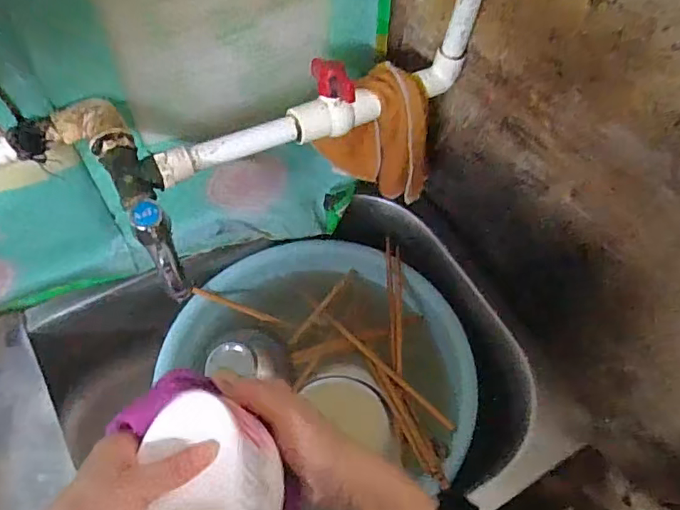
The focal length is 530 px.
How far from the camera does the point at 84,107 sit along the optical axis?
0.399 meters

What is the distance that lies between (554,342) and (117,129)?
491 mm

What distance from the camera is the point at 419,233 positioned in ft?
2.065

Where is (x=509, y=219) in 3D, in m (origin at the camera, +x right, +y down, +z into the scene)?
(0.186, -0.039, 0.586)

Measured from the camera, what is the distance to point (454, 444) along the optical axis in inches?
21.54

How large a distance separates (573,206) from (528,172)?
56 mm

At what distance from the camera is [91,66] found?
393 mm

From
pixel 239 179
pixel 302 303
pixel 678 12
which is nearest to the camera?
pixel 678 12

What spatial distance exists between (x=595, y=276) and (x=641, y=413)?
18.7 centimetres

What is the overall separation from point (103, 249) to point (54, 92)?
0.204 metres

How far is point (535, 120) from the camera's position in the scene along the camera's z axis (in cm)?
48.4

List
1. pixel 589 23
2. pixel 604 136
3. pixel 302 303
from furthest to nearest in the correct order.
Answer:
pixel 302 303 > pixel 604 136 > pixel 589 23

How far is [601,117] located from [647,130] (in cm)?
3.7

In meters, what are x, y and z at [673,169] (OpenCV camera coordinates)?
(0.256, -0.065, 0.409)

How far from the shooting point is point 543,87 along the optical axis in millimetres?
459

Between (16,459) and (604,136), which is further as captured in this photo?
(16,459)

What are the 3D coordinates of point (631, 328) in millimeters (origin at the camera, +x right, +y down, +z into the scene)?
(289, 73, 529)

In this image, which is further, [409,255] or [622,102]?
[409,255]

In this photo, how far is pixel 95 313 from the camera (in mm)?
658

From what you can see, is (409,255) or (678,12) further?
(409,255)

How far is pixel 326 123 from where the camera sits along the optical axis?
457 millimetres

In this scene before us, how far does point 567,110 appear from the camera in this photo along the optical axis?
454 millimetres

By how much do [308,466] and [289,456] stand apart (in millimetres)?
13
